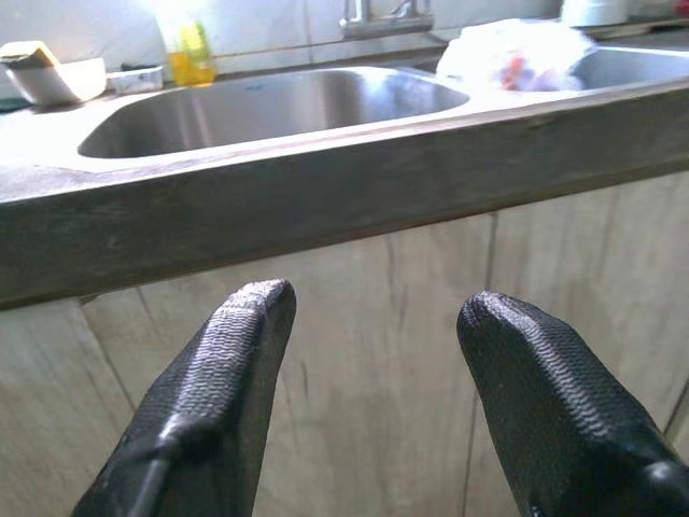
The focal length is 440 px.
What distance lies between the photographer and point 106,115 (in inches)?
23.47

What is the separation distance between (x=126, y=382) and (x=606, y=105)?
528 mm

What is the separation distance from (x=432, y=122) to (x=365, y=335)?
234 mm

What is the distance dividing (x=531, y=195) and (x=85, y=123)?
539mm

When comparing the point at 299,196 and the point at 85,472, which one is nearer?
the point at 299,196

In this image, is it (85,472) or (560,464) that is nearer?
(560,464)

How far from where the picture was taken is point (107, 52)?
76.0 cm

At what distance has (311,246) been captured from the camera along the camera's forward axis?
398mm

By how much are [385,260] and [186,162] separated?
203 mm

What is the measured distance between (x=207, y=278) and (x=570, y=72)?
52.4 centimetres

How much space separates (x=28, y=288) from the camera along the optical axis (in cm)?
34.7

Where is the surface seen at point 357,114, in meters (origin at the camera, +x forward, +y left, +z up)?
(0.793, -0.018, 0.263)

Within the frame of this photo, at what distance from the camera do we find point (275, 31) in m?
0.808

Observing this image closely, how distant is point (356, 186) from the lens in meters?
0.367

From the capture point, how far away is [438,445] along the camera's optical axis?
63.0 centimetres

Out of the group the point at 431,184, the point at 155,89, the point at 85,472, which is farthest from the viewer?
the point at 155,89

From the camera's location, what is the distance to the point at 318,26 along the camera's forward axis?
0.822 m

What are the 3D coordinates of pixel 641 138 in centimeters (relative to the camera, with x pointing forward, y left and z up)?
(41.6, -27.9, 11.6)

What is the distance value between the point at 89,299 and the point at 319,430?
311 millimetres

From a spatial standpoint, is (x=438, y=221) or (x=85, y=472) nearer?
(x=438, y=221)

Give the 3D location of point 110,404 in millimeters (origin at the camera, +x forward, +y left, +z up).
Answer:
(454, 246, -150)

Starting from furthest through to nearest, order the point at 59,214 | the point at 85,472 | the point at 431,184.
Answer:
the point at 85,472 > the point at 431,184 > the point at 59,214

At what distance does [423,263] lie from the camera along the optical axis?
17.72 inches
